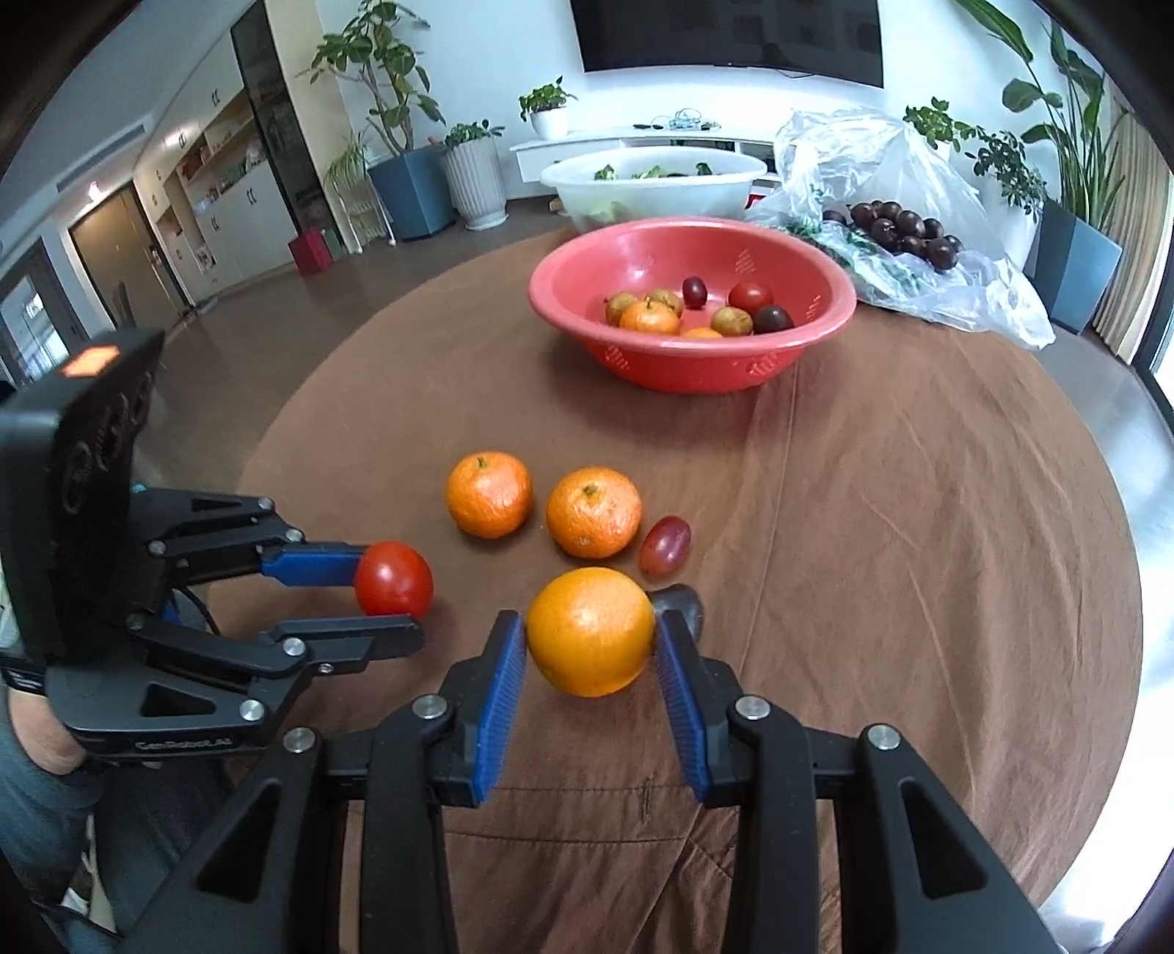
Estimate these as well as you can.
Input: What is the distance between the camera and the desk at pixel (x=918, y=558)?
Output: 16.3 cm
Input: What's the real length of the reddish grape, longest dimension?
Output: 2.8 cm
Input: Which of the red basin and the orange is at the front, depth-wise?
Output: the orange
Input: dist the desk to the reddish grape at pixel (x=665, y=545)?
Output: 12.0 cm
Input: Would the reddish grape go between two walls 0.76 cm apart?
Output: no
